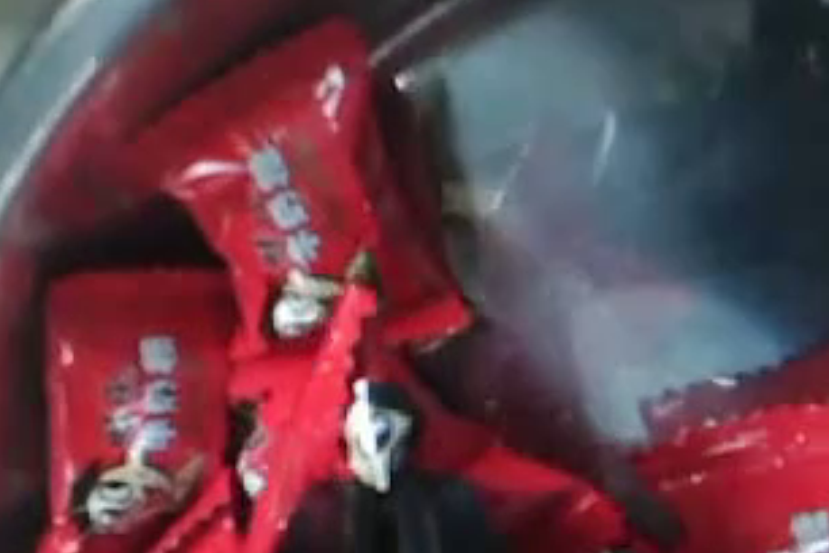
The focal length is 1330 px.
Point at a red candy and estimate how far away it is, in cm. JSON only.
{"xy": [136, 342], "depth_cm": 15.4}
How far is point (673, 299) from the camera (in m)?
0.15
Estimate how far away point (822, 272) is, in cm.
14.8
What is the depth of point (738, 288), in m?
0.15
